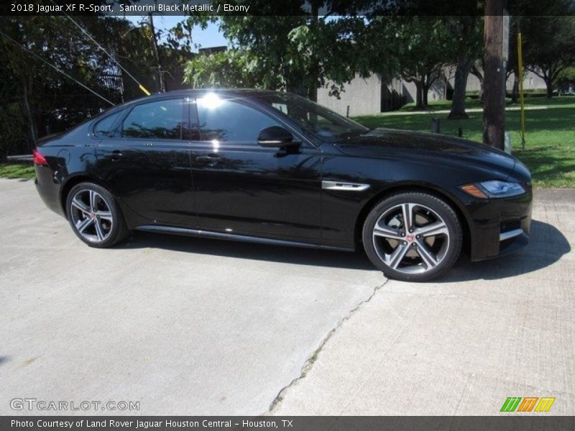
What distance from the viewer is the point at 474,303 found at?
3.65 meters

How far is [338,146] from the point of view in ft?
13.9

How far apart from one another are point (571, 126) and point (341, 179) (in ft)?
46.3

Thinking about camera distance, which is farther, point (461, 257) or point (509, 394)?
point (461, 257)

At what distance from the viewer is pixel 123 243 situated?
549 centimetres

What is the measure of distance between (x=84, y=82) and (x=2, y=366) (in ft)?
37.4

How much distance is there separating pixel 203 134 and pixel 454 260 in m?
2.52

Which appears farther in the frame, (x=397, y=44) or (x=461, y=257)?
(x=397, y=44)

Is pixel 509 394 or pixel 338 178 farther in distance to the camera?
pixel 338 178

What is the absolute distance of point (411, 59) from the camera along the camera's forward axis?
483 inches

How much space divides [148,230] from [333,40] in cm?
699

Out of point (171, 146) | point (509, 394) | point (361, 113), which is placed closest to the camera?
point (509, 394)

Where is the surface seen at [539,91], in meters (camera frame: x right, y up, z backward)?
(33.21, 16.35, -65.69)

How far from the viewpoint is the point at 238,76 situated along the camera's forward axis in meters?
11.3

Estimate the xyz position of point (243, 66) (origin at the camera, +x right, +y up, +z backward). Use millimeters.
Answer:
(-959, 3234, -10805)

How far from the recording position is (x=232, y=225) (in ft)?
15.2

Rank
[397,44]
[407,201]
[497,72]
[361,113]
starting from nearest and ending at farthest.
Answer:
[407,201] → [497,72] → [397,44] → [361,113]

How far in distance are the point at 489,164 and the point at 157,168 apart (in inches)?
118

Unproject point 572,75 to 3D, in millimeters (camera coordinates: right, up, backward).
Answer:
(35105, 17220, -61375)

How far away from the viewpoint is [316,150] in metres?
4.23

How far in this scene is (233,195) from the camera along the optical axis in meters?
4.52

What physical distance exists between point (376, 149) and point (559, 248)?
209 centimetres

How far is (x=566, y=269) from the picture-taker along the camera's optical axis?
4.18 metres
